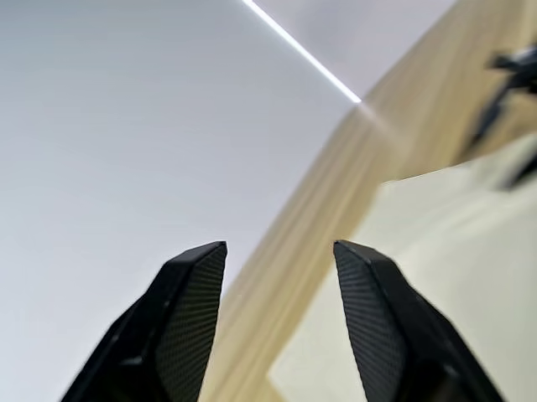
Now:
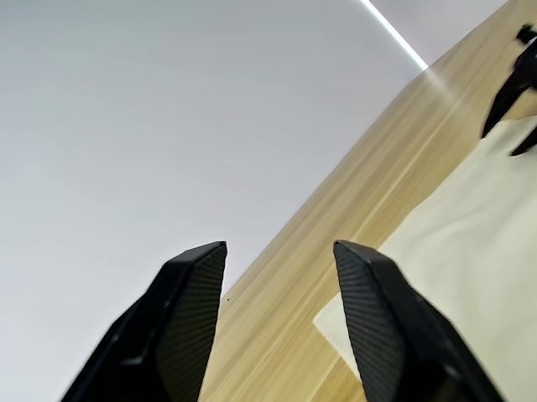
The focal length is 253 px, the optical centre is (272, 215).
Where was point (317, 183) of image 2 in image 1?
[278, 214]
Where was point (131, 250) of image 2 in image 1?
[94, 305]
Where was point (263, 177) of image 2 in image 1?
[226, 214]
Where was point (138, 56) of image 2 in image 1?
[93, 112]
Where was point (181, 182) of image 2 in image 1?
[144, 229]
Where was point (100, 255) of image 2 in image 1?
[61, 314]
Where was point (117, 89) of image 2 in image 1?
[72, 144]
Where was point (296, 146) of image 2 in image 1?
[255, 182]
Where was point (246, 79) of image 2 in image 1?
[201, 125]
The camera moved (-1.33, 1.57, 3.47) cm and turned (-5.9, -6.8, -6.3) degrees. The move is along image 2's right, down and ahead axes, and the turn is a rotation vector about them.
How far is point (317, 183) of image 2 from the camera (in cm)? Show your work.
Match in image 1: (278, 214)
Lens distortion: small
Without the rotation = (278, 214) rotated by (5.9, 6.8, 6.3) degrees = (310, 190)
Disparity in x = 310 - 317 = -7 px, too small to triangulate
Estimated depth ≈ 70.7 cm
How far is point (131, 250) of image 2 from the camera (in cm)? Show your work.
Match in image 1: (94, 305)
Lens distortion: small
Without the rotation = (94, 305) rotated by (5.9, 6.8, 6.3) degrees = (133, 255)
Disparity in y = 255 - 250 = 5 px, too small to triangulate
Estimated depth ≈ 56.5 cm
